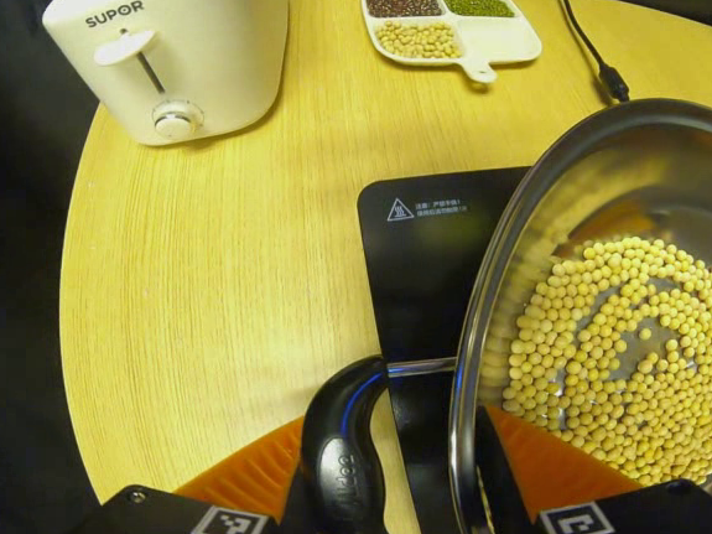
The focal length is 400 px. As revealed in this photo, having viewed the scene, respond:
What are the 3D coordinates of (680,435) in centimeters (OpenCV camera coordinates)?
(17.7, 11.3, 14.6)

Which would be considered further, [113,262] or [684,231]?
[113,262]

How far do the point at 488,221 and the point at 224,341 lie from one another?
163 millimetres

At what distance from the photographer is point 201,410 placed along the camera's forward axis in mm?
202

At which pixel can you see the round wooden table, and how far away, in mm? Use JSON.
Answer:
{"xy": [192, 289], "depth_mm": 222}

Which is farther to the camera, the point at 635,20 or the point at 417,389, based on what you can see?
the point at 635,20

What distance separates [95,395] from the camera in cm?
20.4

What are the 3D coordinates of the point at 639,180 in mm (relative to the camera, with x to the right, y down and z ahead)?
(133, -46, 148)

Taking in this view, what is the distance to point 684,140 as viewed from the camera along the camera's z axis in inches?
4.78

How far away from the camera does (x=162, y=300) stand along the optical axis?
8.70 inches

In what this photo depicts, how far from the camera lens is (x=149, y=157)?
0.252 meters

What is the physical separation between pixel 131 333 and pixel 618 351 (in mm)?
275

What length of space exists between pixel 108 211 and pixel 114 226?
1.6cm

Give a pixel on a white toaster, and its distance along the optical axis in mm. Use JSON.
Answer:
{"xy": [167, 29], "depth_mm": 158}

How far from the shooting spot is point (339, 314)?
21.3 cm

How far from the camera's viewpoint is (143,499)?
0.071 meters

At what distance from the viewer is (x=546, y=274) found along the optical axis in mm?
170

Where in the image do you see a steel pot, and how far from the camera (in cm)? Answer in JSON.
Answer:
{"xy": [700, 202], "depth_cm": 15.2}

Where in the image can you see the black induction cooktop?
(427, 252)

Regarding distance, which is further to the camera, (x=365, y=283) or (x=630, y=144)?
(x=365, y=283)

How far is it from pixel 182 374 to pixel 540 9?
0.479m
